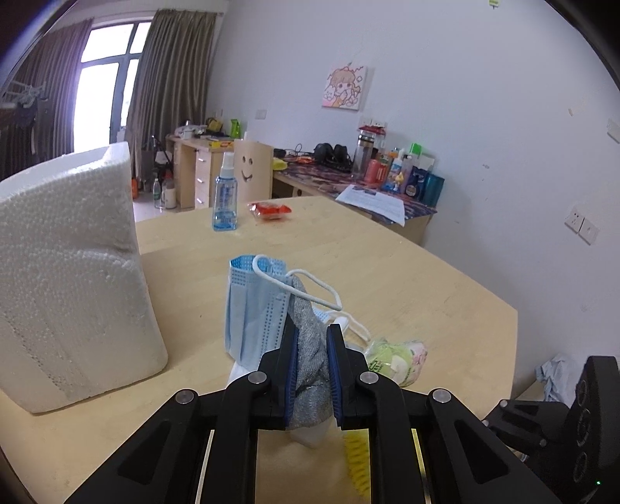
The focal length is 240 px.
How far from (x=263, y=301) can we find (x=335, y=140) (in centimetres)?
142.3

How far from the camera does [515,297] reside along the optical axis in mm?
790

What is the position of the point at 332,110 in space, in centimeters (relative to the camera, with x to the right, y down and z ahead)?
(12.9, -98.8, 123.7)

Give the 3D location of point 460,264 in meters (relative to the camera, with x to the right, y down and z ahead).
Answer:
(0.698, -0.025, 0.971)

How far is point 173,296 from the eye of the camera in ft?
0.76

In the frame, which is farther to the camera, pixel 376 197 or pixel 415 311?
pixel 376 197

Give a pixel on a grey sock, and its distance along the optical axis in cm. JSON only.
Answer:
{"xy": [310, 349], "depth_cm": 11.4}

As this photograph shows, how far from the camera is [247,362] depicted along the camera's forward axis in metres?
0.17

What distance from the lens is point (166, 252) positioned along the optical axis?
297 mm

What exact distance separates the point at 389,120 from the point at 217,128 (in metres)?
2.08

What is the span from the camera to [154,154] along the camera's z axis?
7.287 ft

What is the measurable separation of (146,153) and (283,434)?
329.1cm

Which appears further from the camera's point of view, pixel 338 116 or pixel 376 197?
pixel 338 116

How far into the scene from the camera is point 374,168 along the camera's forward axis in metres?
1.02

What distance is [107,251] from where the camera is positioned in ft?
0.29

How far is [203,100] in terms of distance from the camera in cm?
249.0

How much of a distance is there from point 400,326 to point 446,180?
37.71 inches
